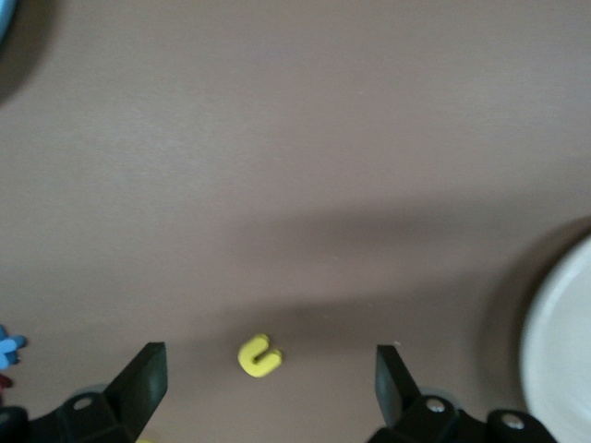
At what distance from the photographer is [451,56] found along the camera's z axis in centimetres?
22.7

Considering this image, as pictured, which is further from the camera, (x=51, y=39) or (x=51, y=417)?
(x=51, y=39)

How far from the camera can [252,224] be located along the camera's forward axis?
0.777ft

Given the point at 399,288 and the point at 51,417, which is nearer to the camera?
the point at 51,417

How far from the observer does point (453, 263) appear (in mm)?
240

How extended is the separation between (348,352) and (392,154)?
0.137 m

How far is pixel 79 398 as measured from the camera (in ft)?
0.348

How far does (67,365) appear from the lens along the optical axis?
24.5 cm

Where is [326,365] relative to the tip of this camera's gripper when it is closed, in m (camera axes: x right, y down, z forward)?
(0.031, 0.039, 0.083)

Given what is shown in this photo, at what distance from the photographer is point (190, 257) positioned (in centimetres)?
23.9

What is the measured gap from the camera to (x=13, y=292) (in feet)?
0.786

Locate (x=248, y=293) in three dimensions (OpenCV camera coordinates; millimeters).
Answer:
(-33, 48, 241)

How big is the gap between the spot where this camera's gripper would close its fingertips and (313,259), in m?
0.086

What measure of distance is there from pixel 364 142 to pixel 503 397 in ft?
0.669

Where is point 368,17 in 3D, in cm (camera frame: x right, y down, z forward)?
(4.5, -13.1, 22.5)

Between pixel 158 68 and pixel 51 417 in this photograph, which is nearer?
pixel 51 417

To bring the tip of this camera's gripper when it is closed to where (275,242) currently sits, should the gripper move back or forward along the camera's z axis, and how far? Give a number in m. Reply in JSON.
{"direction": "forward", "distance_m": 0.074}

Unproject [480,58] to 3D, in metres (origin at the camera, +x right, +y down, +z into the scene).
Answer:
(0.118, -0.106, 0.228)

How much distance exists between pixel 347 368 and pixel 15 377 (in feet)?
0.757

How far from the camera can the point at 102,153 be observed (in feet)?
0.760

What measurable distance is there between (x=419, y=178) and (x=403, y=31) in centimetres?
9.4

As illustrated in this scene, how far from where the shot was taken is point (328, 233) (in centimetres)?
23.8

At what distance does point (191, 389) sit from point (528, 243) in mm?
252

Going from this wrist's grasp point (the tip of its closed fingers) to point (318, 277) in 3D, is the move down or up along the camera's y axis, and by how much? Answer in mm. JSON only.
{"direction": "up", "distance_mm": 23}

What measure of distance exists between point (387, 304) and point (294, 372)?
80 mm
